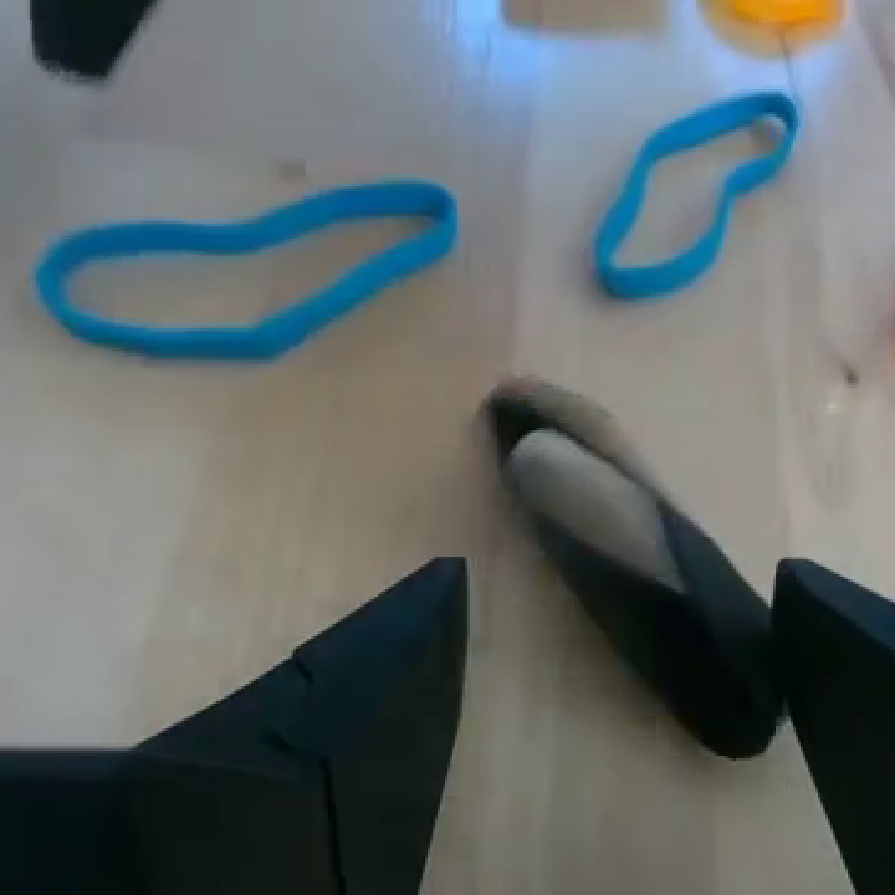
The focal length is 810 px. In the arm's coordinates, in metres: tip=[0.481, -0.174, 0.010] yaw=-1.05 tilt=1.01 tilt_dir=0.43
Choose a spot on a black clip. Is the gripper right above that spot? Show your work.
Black clip: pixel (627, 560)
Going straight down, the gripper lands at: (618, 595)
Gap right in the image: about 0.000 m
Gap up in the image: about 0.001 m
Image right, in the arm's axes = (cos(yaw), sin(yaw)) = (cos(-1.05), sin(-1.05)) = (0.498, -0.867)
Image up, in the arm's axes = (-sin(yaw), cos(yaw)) = (0.867, 0.498)
Move = gap right * image right + gap up * image up = 0.000 * (0.498, -0.867) + 0.001 * (0.867, 0.498) = (0.001, 0.000) m
Target = tip + move = (0.481, -0.174) + (0.001, 0.000) = (0.482, -0.174) m
Length of the move = sqrt(0.001^2 + 0.000^2) = 0.001 m
Lined up (within 0.02 m)? 0.001 < 0.02, so yes
